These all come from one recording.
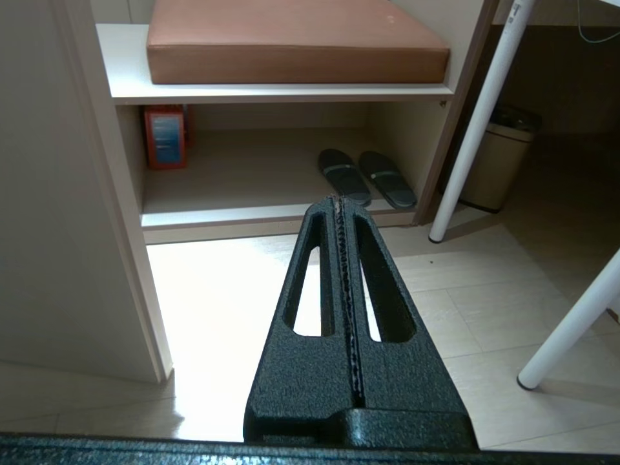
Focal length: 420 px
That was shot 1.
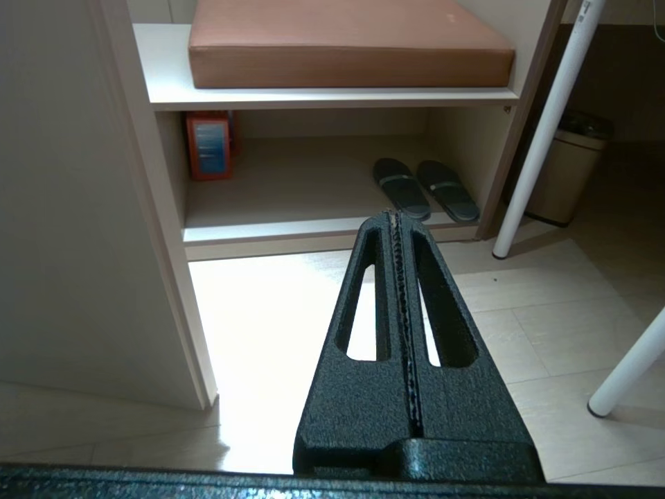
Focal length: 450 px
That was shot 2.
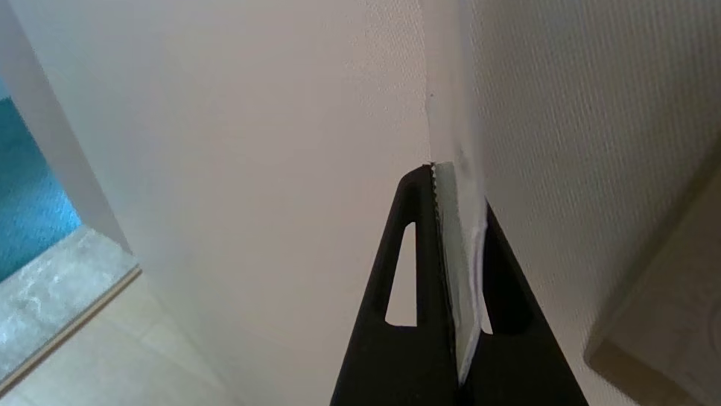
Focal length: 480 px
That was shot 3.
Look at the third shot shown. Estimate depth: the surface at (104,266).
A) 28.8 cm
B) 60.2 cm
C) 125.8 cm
C
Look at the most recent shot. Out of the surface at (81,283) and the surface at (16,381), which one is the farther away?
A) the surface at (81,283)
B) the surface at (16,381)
A
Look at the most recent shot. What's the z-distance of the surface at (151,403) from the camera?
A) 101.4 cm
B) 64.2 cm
A
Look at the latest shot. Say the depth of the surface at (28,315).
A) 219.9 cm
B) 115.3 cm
B
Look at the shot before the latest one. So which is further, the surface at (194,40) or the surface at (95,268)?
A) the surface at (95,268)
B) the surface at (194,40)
B
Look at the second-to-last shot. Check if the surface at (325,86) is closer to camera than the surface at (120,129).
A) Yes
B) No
B
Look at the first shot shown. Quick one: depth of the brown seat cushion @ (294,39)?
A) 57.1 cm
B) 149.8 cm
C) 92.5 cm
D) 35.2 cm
C
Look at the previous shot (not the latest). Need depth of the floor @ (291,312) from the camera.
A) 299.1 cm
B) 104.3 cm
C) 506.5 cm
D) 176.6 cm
B
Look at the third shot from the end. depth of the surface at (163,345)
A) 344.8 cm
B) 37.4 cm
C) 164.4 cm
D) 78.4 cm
D
